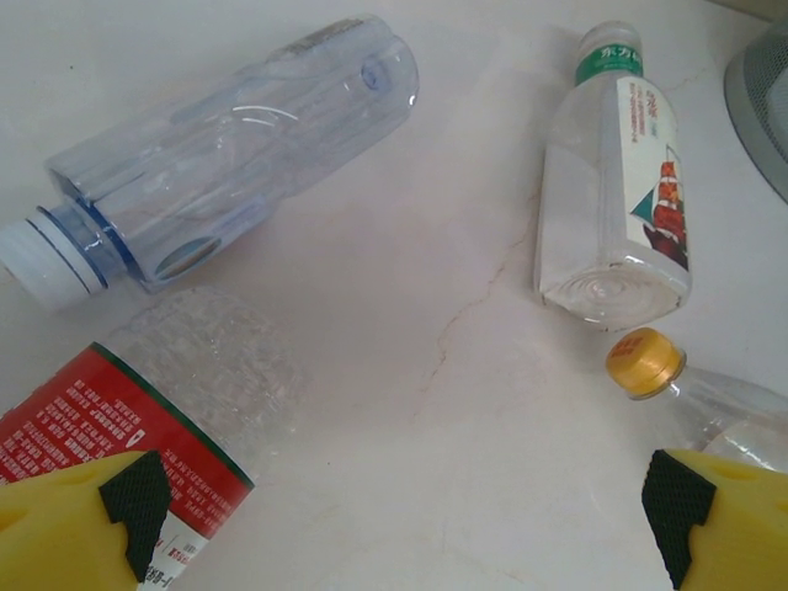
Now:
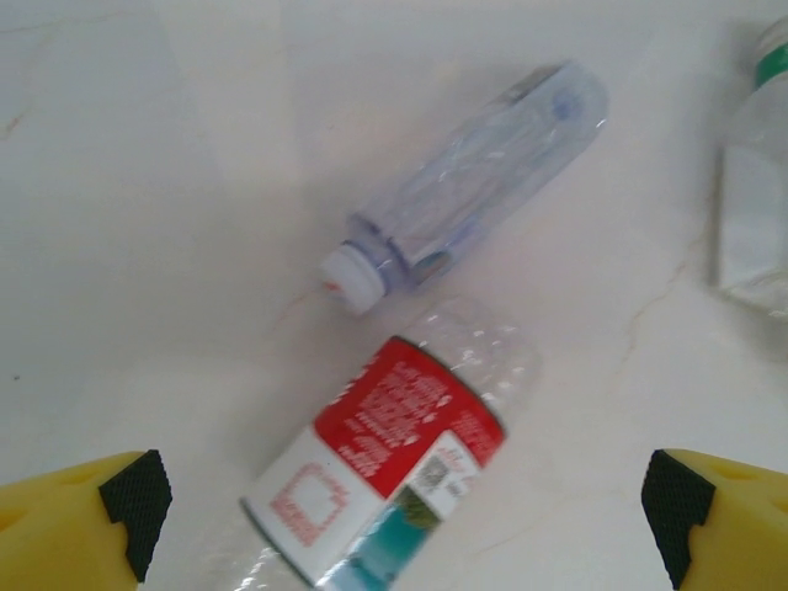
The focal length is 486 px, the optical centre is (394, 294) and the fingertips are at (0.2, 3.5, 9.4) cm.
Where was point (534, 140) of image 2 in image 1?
[331, 105]
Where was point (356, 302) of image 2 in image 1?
[40, 294]
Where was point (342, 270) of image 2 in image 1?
[15, 248]
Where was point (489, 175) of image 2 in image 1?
[267, 139]
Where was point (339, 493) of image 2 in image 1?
out of view
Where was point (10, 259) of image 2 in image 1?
out of view
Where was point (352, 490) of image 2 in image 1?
out of view
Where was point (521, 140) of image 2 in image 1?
[314, 102]
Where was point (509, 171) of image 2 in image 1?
[295, 138]
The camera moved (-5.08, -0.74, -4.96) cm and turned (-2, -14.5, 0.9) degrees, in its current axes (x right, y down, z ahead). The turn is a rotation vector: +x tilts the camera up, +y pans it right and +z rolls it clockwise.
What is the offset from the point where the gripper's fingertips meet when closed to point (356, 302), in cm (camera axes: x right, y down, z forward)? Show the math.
In image 1: (40, 294)
Lens distortion: small
Corrected for the turn = (40, 294) rotated by (2, 14.5, -0.9) degrees = (202, 282)
Disparity in x = 202 - 356 = -154 px
Pixels from centre = 202 - 394 = -192 px
Depth = (focal length · move right - pixels from centre · move ahead) / disparity = (486 · (-5.08) - (-192) · (-4.96)) / (-154) = (-2468.88 - 952.32) / (-154) = -3421.2 / (-154) = 22.2 cm
Right of the camera = (x - centre x) · depth / focal length = (356 - 394) · 22.2 / 486 = -1.7 cm
Down from the camera = (y - centre y) · depth / focal length = (302 - 294) · 22.2 / 486 = 0.4 cm
Offset = (right, down, depth) - fingertips = (-1.7, 0.4, 22.2) - (0.2, 3.5, 9.4) = (-1.9, -3.1, 12.8) cm
If I closed now, would that point be between the fingertips? no
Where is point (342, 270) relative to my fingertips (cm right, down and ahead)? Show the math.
In image 1: (15, 248)
Lens distortion: small
Corrected for the turn = (15, 248) rotated by (2, 14.5, -0.9) degrees = (182, 243)
Disparity in x = 182 - 342 = -160 px
Pixels from centre = 182 - 394 = -212 px
Depth = (focal length · move right - pixels from centre · move ahead) / disparity = (486 · (-5.08) - (-212) · (-4.96)) / (-160) = (-2468.88 - 1051.52) / (-160) = -3520.4 / (-160) = 22.0 cm
Right of the camera = (x - centre x) · depth / focal length = (342 - 394) · 22.0 / 486 = -2.4 cm
Down from the camera = (y - centre y) · depth / focal length = (270 - 294) · 22.0 / 486 = -1.1 cm
Offset = (right, down, depth) - fingertips = (-2.4, -1.1, 22.0) - (0.2, 3.5, 9.4) = (-2.6, -4.6, 12.6) cm
If I closed now, would that point be between the fingertips? no
